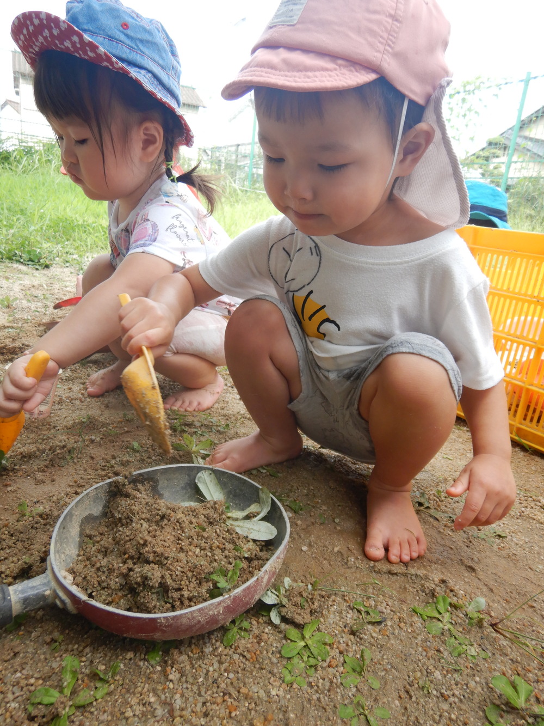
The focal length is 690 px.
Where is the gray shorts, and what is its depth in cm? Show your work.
Position in the image: (345, 388)
Endpoints: (290, 408), (451, 355)
Span in pixels = √((451 − 290)² + (408 − 355)²) = 169 px
Actual span ≈ 20.0 cm
Depth = focal length × actual span ÷ span in pixels = 690 × 20.0 ÷ 169 = 81.7 cm
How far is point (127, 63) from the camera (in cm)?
89.8
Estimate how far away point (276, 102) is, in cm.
63.9
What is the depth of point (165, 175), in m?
1.025
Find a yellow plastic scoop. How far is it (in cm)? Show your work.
Position in the image: (146, 394)
Endpoints: (118, 296), (169, 455)
Span in pixels = √((169 − 118)² + (455 − 296)²) = 167 px
Actual span ≈ 15.5 cm
Depth = focal length × actual span ÷ span in pixels = 690 × 15.5 ÷ 167 = 64.0 cm
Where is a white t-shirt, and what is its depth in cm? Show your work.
Position in the image: (367, 292)
Endpoints: (204, 260), (491, 325)
Span in pixels = √((491 − 204)² + (325 − 260)²) = 294 px
Actual span ≈ 32.7 cm
Depth = focal length × actual span ÷ span in pixels = 690 × 32.7 ÷ 294 = 76.7 cm
